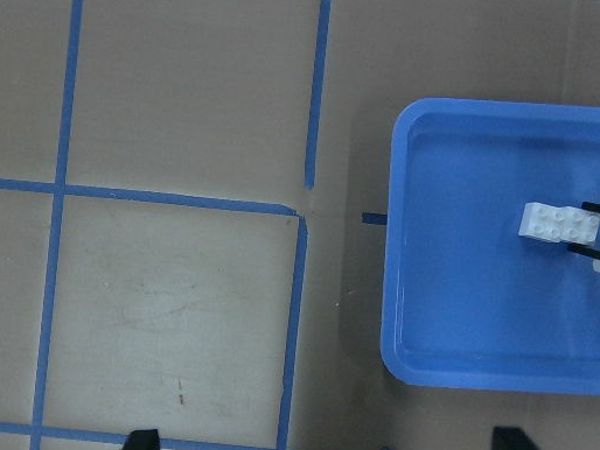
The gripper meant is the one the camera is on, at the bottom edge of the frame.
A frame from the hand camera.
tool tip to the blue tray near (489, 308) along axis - 36.1 centimeters.
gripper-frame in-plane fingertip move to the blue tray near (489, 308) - 18.5 centimeters right, then 4.8 centimeters down.
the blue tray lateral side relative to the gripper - Right.
